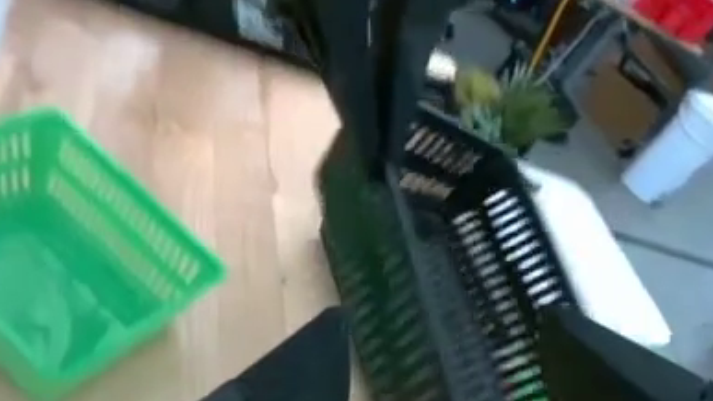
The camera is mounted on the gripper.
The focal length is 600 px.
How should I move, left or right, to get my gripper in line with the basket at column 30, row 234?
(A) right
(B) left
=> (B) left
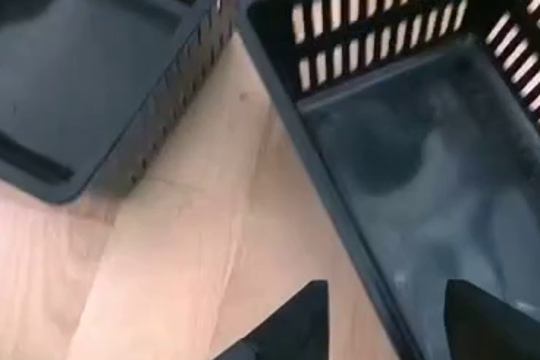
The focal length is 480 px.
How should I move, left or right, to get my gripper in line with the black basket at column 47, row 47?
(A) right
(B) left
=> (B) left
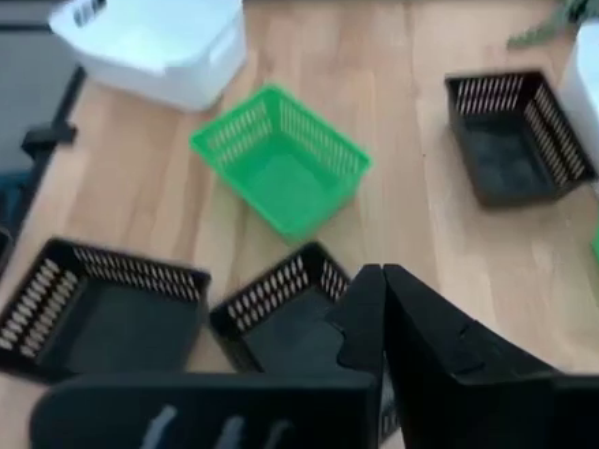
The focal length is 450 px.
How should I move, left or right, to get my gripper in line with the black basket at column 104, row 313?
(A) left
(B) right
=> (A) left
